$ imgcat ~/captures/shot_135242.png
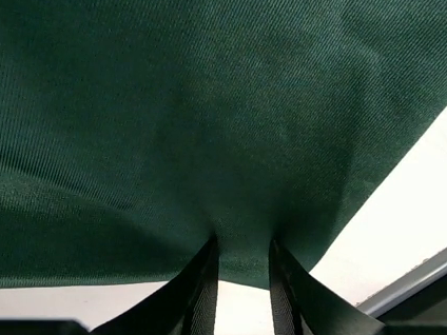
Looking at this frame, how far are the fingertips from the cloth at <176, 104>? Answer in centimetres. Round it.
around 6 cm
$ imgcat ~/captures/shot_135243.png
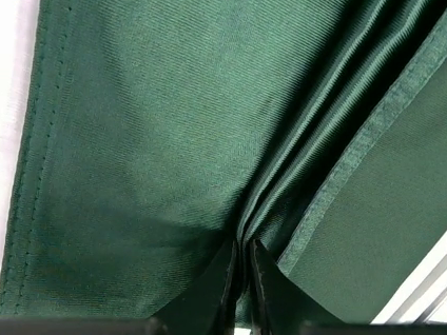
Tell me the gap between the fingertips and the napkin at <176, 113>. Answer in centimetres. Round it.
around 5 cm
